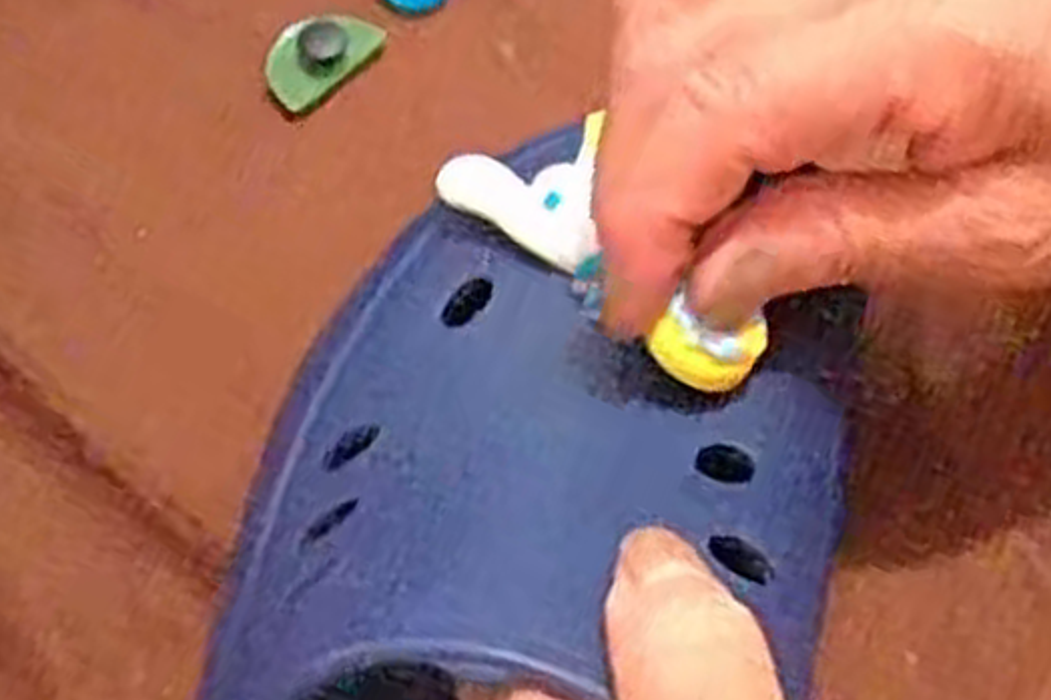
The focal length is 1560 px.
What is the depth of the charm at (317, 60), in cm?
37.9
